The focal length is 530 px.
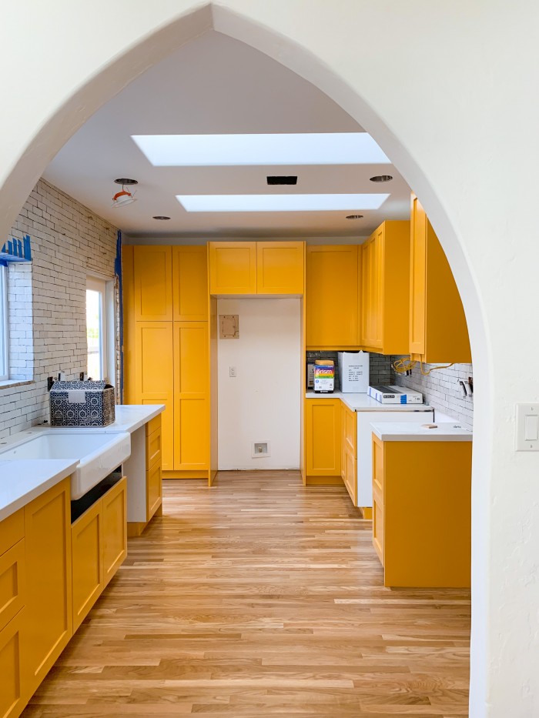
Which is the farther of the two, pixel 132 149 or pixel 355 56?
pixel 132 149

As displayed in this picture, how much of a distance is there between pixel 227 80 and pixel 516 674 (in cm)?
229

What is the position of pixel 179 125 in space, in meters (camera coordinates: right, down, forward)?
(-0.46, -1.20, 2.72)

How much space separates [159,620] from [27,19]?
101 inches

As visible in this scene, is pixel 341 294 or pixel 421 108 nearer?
pixel 421 108

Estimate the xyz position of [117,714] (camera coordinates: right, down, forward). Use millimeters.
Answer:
(-576, 1348, 2010)

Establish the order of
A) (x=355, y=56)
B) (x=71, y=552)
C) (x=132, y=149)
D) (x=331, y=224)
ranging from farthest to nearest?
(x=331, y=224) > (x=132, y=149) > (x=71, y=552) > (x=355, y=56)

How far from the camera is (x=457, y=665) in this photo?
2.31 meters

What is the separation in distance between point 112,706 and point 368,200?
3769mm

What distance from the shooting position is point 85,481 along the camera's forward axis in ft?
8.05

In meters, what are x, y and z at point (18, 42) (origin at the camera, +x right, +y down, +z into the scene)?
(-0.57, -0.71, 1.20)

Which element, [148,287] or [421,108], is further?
[148,287]

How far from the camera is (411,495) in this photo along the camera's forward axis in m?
3.04

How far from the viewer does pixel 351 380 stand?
17.3 feet

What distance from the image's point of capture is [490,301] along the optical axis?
1.23 metres

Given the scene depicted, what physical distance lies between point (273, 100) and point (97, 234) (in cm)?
262

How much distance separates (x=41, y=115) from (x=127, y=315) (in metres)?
4.24

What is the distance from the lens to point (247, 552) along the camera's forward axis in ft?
11.7

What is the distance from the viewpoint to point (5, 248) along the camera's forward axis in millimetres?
3045

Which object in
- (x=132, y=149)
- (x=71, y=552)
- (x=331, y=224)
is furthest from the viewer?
(x=331, y=224)

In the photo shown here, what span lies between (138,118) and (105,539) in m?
2.17

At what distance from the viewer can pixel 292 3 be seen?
1.20 metres

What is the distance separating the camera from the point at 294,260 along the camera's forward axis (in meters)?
5.16
